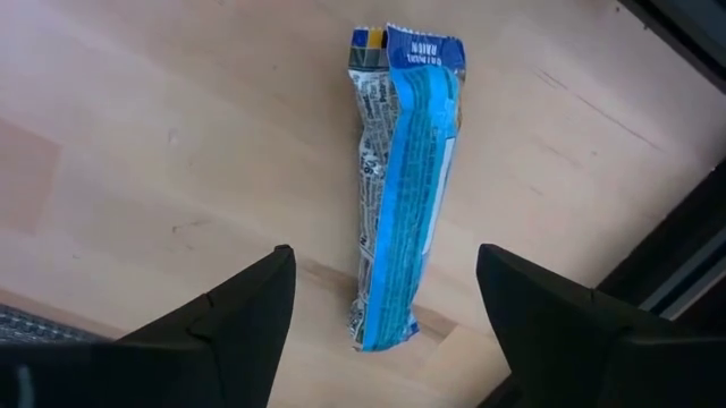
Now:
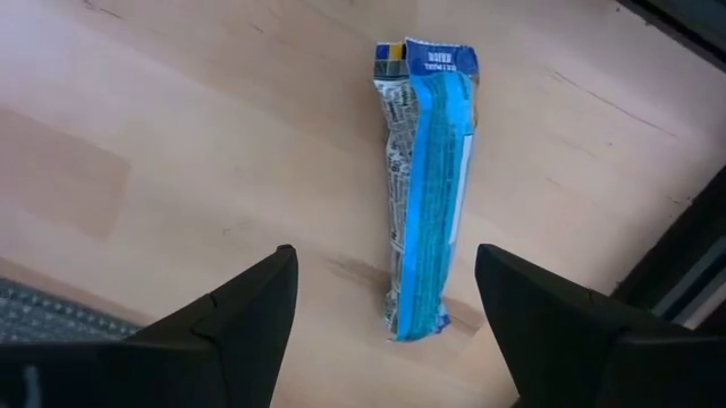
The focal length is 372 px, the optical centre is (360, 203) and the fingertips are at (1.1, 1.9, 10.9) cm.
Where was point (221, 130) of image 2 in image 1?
[172, 119]
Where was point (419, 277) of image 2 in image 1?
[388, 289]
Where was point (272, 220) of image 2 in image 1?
[229, 221]
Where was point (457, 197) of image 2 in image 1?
[434, 205]
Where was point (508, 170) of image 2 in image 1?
[489, 176]
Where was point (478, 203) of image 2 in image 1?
[453, 211]
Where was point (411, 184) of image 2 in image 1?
[385, 188]
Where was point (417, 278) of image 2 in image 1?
[386, 291]
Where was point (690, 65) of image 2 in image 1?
[682, 75]
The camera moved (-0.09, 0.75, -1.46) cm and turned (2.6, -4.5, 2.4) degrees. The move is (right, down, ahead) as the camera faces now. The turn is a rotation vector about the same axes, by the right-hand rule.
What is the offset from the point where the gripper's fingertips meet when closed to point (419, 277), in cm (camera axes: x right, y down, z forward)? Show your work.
Same point in image 1: (388, 289)
Lens distortion: small
With the camera's turn undone = (388, 289) rotated by (-2.6, 4.5, -2.4) degrees = (422, 306)
Disparity in y = 306 - 277 = 29 px
Pixels from centre = 306 - 203 = 103 px
Depth = (focal length * move down - pixels from centre * move ahead) / disparity = (372 * 0.75 - 103 * (-1.46)) / 29 = (279 - (-150.38)) / 29 = 429.38 / 29 = 14.8 cm
Right of the camera = (x - centre x) * depth / focal length = (419 - 360) * 14.8 / 372 = 2.3 cm
Down from the camera = (y - centre y) * depth / focal length = (277 - 203) * 14.8 / 372 = 2.9 cm
From the fingertips = (right, down, depth) - fingertips = (2.3, 2.9, 14.8) - (1.1, 1.9, 10.9) = (1.2, 1.0, 3.9) cm
Between the fingers? no
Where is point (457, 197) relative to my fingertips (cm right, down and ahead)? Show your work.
Same point in image 1: (434, 205)
Lens distortion: small
With the camera's turn undone = (434, 205) rotated by (-2.6, 4.5, -2.4) degrees = (465, 218)
Disparity in y = 218 - 197 = 21 px
Pixels from centre = 218 - 203 = 15 px
Depth = (focal length * move down - pixels from centre * move ahead) / disparity = (372 * 0.75 - 15 * (-1.46)) / 21 = (279 - (-21.9)) / 21 = 300.9 / 21 = 14.3 cm
Right of the camera = (x - centre x) * depth / focal length = (457 - 360) * 14.3 / 372 = 3.7 cm
Down from the camera = (y - centre y) * depth / focal length = (197 - 203) * 14.3 / 372 = -0.2 cm
From the fingertips = (right, down, depth) - fingertips = (3.7, -0.2, 14.3) - (1.1, 1.9, 10.9) = (2.6, -2.1, 3.4) cm
Between the fingers? no
